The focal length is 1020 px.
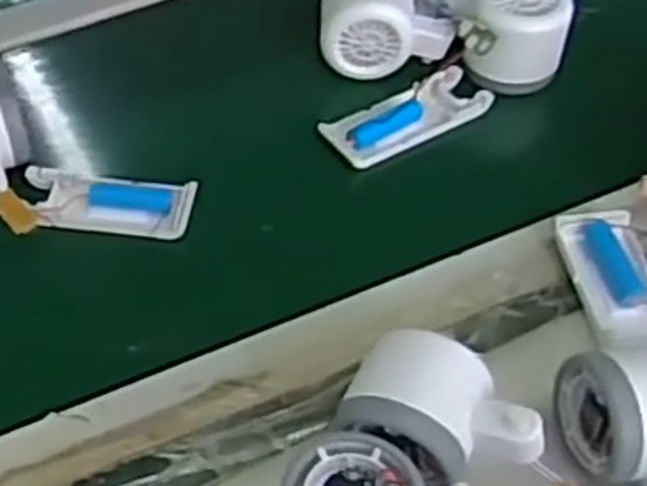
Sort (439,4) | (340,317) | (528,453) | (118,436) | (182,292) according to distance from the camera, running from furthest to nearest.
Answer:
(439,4)
(182,292)
(340,317)
(118,436)
(528,453)

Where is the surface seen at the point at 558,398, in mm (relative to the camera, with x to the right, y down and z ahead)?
(107, 73, 495)

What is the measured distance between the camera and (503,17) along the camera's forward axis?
0.654 m

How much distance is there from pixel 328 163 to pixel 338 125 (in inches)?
0.94

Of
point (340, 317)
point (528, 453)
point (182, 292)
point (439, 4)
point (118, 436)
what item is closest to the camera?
point (528, 453)

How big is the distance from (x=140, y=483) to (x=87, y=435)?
4.1 cm

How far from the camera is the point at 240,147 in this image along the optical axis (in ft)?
2.204

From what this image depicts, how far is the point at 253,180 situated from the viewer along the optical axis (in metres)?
0.654

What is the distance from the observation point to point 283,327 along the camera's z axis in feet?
1.765

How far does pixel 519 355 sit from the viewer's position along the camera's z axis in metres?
0.539

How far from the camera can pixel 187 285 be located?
62.7cm

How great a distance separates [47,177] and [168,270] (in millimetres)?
94

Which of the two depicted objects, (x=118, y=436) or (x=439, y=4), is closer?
(x=118, y=436)

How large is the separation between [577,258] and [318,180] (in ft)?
0.528

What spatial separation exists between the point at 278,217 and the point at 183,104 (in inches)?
4.89

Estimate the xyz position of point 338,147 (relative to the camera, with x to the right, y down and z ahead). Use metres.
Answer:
(0.008, -0.057, 0.633)

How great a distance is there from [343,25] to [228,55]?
0.099 metres

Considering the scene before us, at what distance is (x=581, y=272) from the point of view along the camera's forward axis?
560 mm

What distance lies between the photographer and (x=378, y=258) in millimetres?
644

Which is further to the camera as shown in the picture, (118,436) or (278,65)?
(278,65)

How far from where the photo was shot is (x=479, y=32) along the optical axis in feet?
2.109

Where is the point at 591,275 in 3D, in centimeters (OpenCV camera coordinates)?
(13.5, 1.8, 55.6)

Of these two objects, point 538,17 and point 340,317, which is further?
point 538,17
